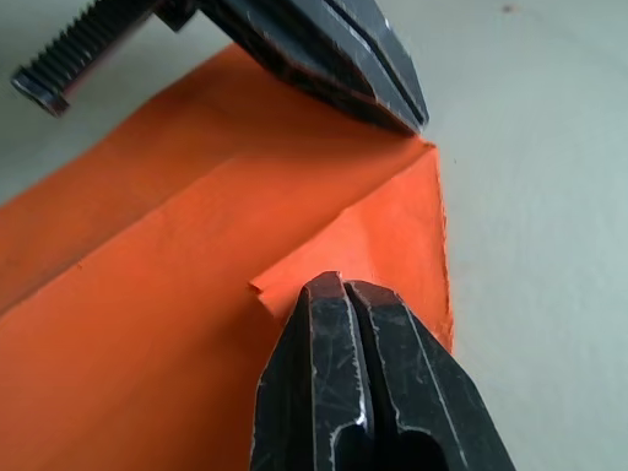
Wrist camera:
- I'd like to know the distance between point (342, 187) and point (298, 329). Use inches. Tell me briefly.
- The vector from point (342, 187) to point (298, 329) has a length of 2.2in.
- I'd like to know the distance between point (356, 93) and point (367, 233). Use inches. Tell me briefly.
- The vector from point (356, 93) to point (367, 233) has a length of 1.4in.
- I'd like to know the distance between point (184, 261) and point (542, 242). Use inches. Tell me briefly.
- The vector from point (184, 261) to point (542, 242) has a length of 3.6in.
- More than 10in between the camera and point (367, 233)?
- No.
- distance from camera to point (542, 242)? Use inches. Tell me briefly.
- Point (542, 242) sits 5.0in from the camera.
